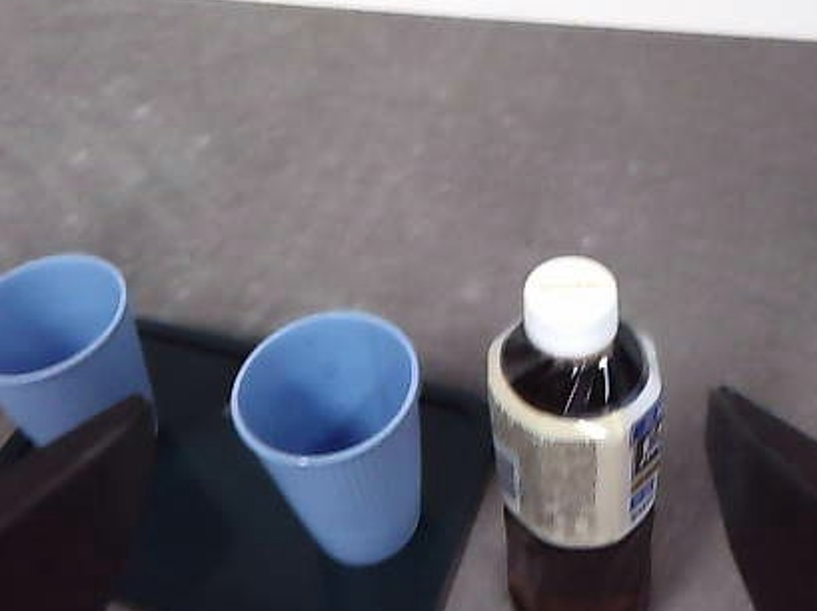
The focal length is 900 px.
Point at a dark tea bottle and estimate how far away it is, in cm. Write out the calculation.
Location: (578, 458)
Endpoints: (496, 462), (661, 447)
Apparent span = √((661 - 496)² + (462 - 447)²) = 166 px
Actual span ≈ 6.0 cm
Depth = focal length · actual span / apparent span = 900 · 6.0 / 166 = 32.5 cm
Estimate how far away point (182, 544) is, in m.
0.460
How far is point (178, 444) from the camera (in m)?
0.506
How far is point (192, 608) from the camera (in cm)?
43.4
